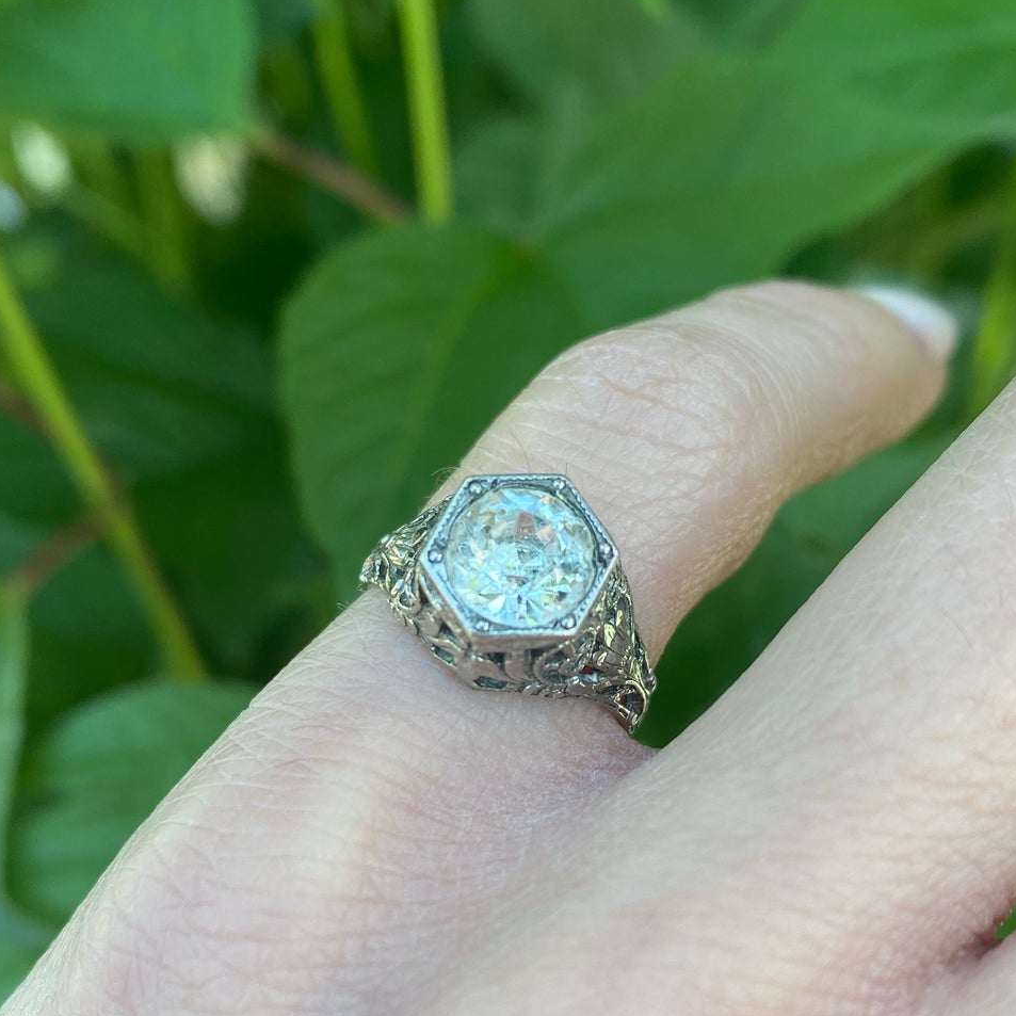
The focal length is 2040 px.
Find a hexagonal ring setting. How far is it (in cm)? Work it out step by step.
Location: (518, 593)
Endpoints: (409, 521), (651, 681)
Span in the image = √((651 - 409)² + (681 - 521)²) = 290 px
True span ≈ 1.5 cm
Distance from the camera = focal length · true span / span in the image = 2040 · 1.5 / 290 = 10.6 cm
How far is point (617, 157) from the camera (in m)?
0.147
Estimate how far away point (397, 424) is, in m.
0.134
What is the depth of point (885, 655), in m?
0.101
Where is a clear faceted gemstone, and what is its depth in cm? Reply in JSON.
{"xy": [520, 558], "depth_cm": 10.8}
